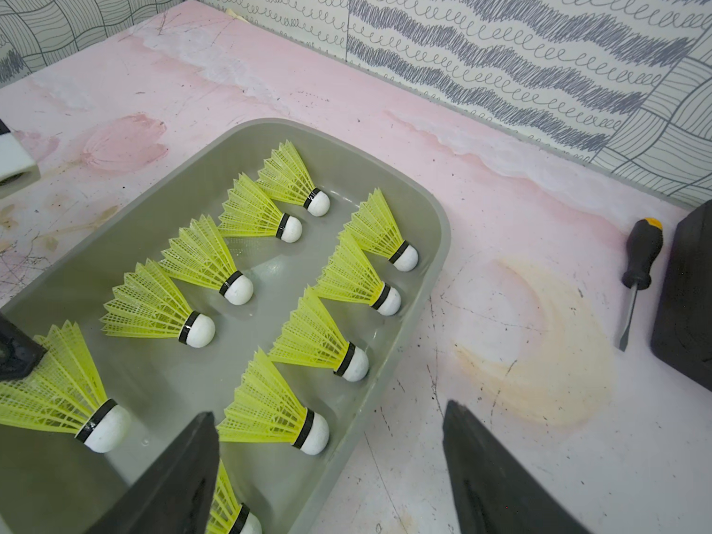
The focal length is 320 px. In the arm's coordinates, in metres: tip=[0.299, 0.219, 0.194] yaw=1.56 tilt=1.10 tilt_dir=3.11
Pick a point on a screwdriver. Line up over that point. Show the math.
Screwdriver: pixel (647, 239)
Going straight down, the gripper lands at: (317, 466)
Gap right in the image ≈ 0.338 m
Gap up in the image ≈ 0.189 m
Image right, in the arm's axes = (cos(yaw), sin(yaw)) = (cos(1.56), sin(1.56)) = (0.011, 1.000)
Image up, in the arm's axes = (-sin(yaw), cos(yaw)) = (-1.000, 0.011)
Move = gap right · image right + gap up · image up = 0.338 · (0.011, 1.000) + 0.189 · (-1.000, 0.011) = (-0.185, 0.340) m
Target = tip + move = (0.299, 0.219) + (-0.185, 0.340) = (0.114, 0.559) m
Length of the move = √((-0.185)² + 0.340²) = 0.387 m
Lined up already (within 0.02 m)? 0.387 ≥ 0.02, so no
